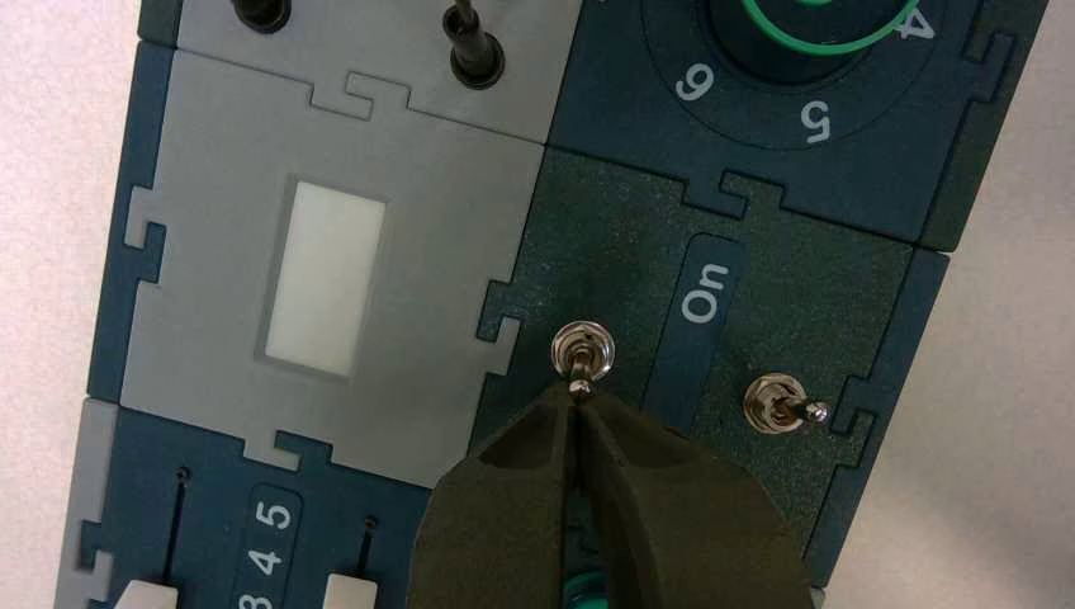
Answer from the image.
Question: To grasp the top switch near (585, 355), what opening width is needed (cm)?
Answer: 1.7 centimetres

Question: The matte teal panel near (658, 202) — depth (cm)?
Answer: 14.1 centimetres

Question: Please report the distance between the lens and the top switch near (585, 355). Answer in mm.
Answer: 145 millimetres

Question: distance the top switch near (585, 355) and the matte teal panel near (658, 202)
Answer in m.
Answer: 0.044 metres

